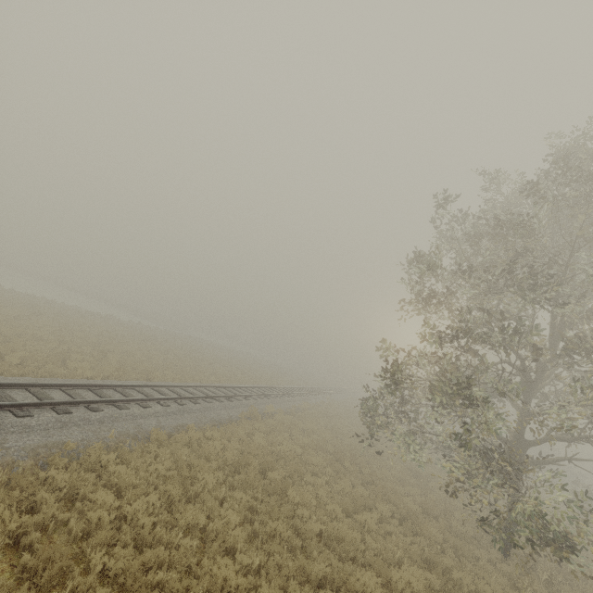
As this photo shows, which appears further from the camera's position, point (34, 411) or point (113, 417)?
point (113, 417)

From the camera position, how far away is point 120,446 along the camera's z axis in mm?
9234

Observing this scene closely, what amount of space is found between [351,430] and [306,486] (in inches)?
546

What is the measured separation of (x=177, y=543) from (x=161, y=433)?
438 centimetres

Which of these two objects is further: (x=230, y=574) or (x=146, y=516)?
(x=146, y=516)

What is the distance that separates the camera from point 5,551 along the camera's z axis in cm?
521

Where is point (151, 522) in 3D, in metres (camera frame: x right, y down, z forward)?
(-3.28, 5.10, 6.70)

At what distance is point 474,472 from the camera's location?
1007 cm

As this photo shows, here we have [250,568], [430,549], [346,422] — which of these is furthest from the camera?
[346,422]

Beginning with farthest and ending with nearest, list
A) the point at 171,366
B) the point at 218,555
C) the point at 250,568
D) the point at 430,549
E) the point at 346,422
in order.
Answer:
the point at 346,422
the point at 171,366
the point at 430,549
the point at 250,568
the point at 218,555

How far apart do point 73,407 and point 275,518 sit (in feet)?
24.4

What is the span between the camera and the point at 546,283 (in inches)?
376

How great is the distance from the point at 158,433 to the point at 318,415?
55.7 ft

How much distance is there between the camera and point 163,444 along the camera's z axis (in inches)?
410

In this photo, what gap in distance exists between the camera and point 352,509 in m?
10.8

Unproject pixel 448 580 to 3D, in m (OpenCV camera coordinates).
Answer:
(4.70, 8.76, 9.15)

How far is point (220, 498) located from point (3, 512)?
5.03 metres

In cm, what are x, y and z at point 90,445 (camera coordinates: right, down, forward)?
(-592, 427, 852)

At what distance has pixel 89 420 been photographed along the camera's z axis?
375 inches

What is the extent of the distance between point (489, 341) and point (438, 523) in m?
8.32

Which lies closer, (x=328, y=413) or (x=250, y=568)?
(x=250, y=568)

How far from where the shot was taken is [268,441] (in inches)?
585
